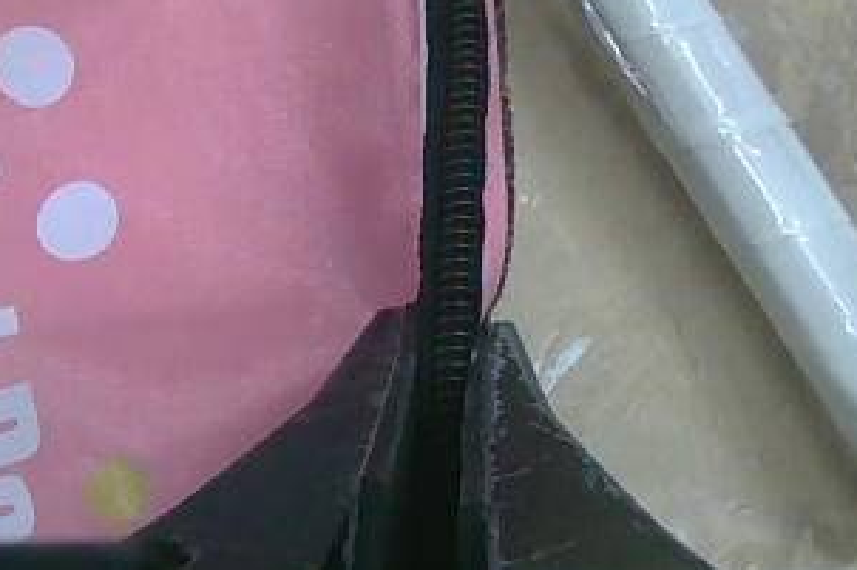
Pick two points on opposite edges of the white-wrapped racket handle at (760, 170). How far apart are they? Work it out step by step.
Actual size ≈ 2.4 cm
Edges: (701, 210), (800, 144)
Size in pixels = √((800 - 701)² + (210 - 144)²) = 119 px
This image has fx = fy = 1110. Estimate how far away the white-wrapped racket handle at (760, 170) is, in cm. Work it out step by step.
Distance from the camera = focal length · actual size / size in pixels = 1110 · 2.4 / 119 = 22.4 cm
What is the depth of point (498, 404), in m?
0.109
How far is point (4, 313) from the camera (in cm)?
16.3
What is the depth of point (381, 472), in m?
0.088
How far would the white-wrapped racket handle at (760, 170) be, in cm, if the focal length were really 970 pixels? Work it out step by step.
Distance from the camera = focal length · actual size / size in pixels = 970 · 2.4 / 119 = 19.6 cm
